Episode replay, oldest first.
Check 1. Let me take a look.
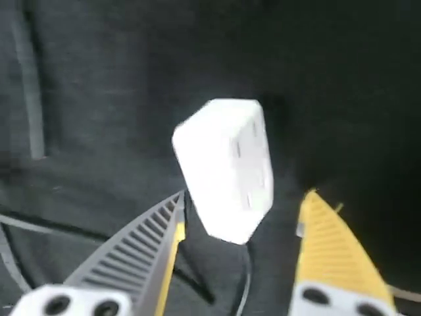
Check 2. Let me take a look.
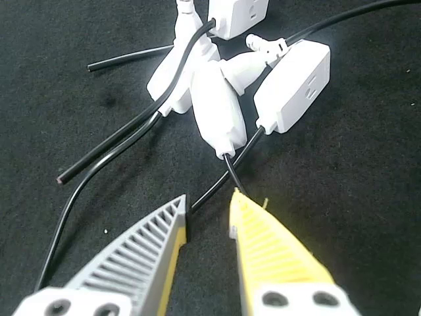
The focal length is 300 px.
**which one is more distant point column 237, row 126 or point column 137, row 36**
Point column 137, row 36.

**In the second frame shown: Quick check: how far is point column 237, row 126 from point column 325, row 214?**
6.6 centimetres.

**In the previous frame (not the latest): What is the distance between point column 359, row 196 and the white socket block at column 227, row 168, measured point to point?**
7.2 centimetres.

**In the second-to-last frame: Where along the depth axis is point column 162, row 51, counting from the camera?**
12.3 centimetres.

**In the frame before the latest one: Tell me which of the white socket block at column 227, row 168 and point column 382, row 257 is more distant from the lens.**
Point column 382, row 257.

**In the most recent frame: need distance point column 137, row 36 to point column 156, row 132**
9.1 centimetres.

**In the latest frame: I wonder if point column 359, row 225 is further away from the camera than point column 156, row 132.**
No.

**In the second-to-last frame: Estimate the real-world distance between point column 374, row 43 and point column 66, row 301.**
13.2 centimetres.

